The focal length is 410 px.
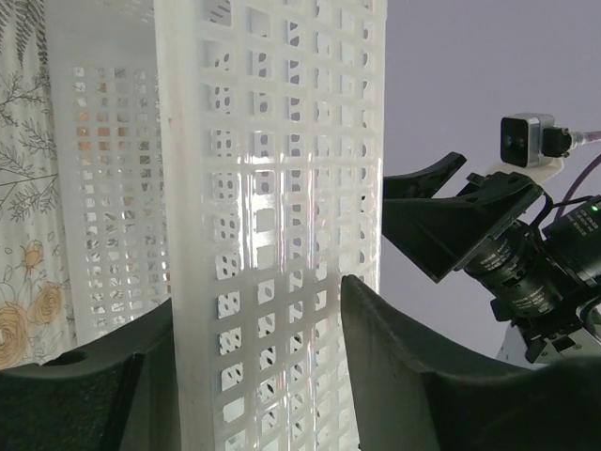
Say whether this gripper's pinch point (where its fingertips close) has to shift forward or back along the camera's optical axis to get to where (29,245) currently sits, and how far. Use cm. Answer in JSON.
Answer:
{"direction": "forward", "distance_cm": 11.4}

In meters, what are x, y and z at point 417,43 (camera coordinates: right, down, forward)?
(0.203, -0.317, 0.713)

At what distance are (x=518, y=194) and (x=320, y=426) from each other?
0.758 feet

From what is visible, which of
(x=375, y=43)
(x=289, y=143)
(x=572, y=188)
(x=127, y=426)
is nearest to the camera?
(x=127, y=426)

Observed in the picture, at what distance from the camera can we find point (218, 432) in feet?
0.333

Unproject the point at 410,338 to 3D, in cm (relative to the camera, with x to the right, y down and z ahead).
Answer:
(2.4, 2.4, 8.7)

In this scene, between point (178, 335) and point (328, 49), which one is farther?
point (328, 49)

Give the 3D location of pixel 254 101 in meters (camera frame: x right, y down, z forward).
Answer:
(-0.012, -0.032, 0.105)

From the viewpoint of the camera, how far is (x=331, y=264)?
0.141 m

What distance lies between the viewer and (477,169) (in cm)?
73.3

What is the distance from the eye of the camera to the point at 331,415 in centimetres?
14.8

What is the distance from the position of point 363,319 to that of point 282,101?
0.212 feet

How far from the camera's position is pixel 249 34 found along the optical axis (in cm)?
10.2

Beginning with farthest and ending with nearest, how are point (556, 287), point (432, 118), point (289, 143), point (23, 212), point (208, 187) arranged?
point (432, 118), point (556, 287), point (23, 212), point (289, 143), point (208, 187)

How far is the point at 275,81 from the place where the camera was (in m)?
0.111

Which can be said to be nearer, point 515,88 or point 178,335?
point 178,335

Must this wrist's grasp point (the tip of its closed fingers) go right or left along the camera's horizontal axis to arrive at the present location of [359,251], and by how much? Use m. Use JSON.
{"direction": "right", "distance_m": 0.030}

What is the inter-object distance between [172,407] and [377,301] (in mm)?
60

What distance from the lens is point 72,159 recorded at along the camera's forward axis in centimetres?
30.8

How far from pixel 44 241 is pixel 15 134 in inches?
2.94

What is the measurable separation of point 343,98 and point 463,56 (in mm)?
676

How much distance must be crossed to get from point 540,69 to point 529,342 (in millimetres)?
508

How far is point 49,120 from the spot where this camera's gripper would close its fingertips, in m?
0.239

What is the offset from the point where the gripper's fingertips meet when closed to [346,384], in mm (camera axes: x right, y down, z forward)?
(26, 42, 8)

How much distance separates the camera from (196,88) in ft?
0.291

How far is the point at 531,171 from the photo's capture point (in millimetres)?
344

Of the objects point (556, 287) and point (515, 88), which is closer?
point (556, 287)
